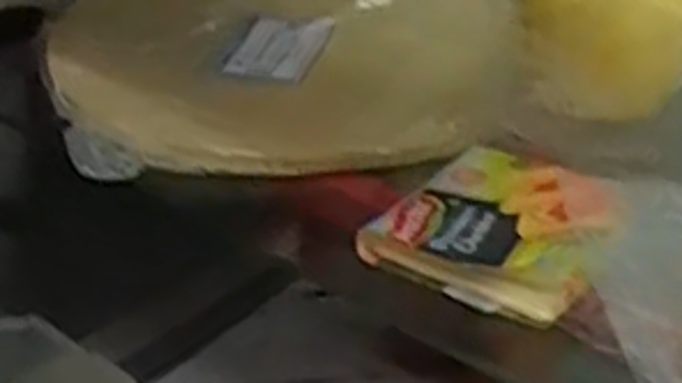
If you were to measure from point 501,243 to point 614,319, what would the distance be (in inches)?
2.53

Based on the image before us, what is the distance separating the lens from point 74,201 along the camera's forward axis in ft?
3.884

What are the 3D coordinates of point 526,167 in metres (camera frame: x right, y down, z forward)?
(0.083, -0.011, 0.573)

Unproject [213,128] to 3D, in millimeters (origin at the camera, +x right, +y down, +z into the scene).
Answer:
(-63, -31, 634)

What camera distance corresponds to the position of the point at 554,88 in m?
0.601

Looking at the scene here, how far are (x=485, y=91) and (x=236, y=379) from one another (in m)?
0.344

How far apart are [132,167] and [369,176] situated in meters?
0.110

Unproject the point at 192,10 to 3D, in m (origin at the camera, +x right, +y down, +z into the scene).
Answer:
(-0.086, -0.105, 0.749)

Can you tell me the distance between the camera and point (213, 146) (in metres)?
0.612

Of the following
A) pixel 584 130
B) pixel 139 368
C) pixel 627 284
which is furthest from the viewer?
pixel 139 368

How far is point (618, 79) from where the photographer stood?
59.9cm

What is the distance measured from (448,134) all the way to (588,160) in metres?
0.072

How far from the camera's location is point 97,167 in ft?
2.008

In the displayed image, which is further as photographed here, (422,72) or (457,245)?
(422,72)

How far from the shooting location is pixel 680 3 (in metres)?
0.600

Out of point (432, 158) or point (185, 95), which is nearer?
point (432, 158)

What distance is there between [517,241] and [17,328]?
0.415 meters

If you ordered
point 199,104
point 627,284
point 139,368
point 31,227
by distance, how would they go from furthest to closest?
point 31,227 → point 139,368 → point 199,104 → point 627,284

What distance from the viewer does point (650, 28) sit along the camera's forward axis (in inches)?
23.47

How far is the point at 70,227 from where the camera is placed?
118.0 cm

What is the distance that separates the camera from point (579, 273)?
20.00 inches

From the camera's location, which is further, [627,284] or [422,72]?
[422,72]

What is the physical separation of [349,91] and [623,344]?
10.23 inches
